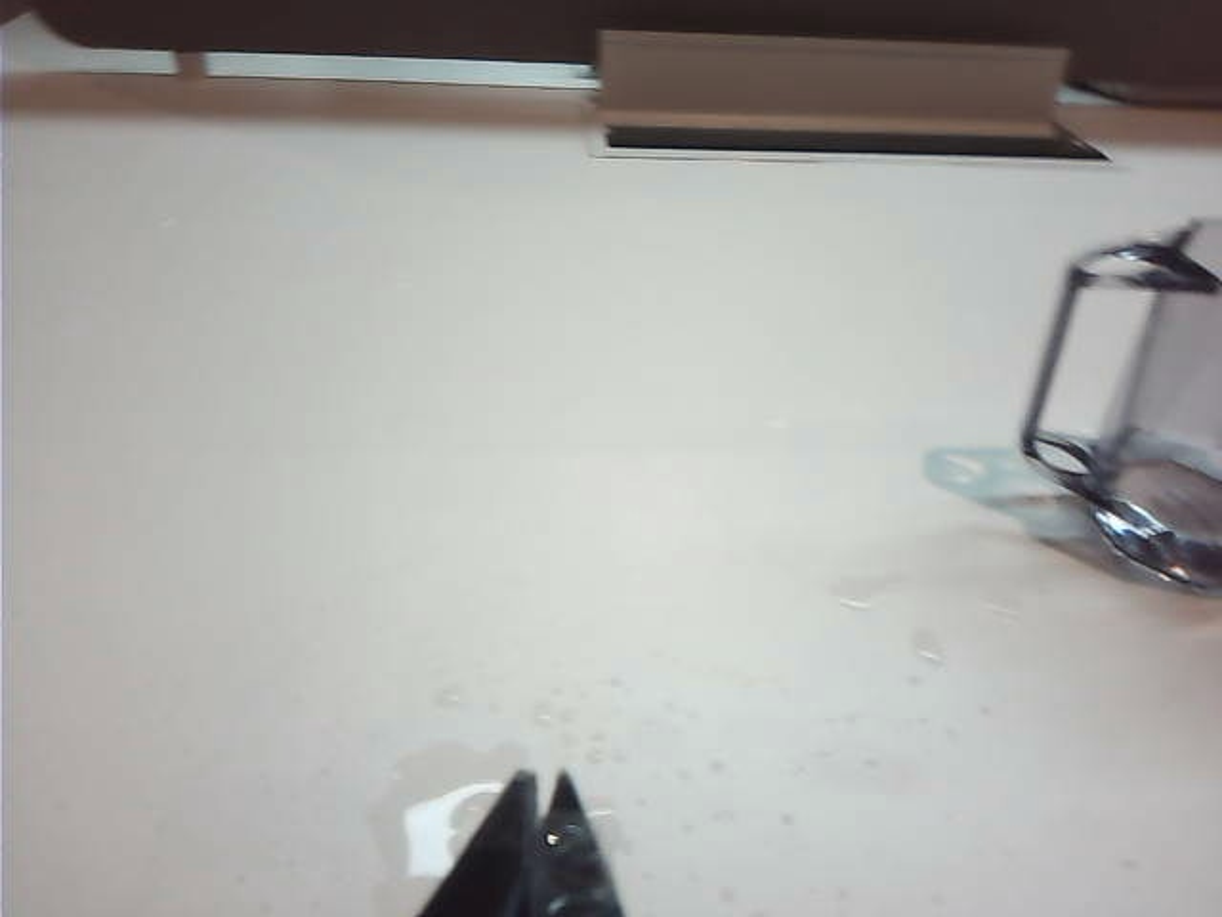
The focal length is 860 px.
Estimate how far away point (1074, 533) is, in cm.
31.5
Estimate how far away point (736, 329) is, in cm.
41.8
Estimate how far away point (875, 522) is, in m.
0.31
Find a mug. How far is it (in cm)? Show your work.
Location: (1137, 430)
Edges: (1120, 245), (1120, 554)
Size in the image = 554 − 245 = 309 px
Real size ≈ 10.7 cm
Distance from the camera = focal length × real size ÷ size in the image = 860 × 10.7 ÷ 309 = 29.8 cm
